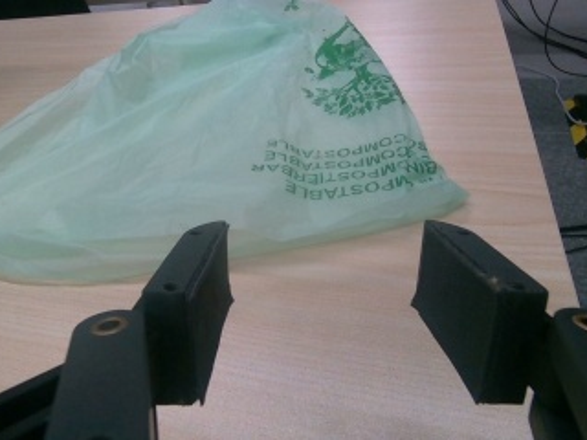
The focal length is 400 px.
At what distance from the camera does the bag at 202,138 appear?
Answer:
11.1 inches
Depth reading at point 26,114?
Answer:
12.1 inches
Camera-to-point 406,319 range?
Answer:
6.5 inches
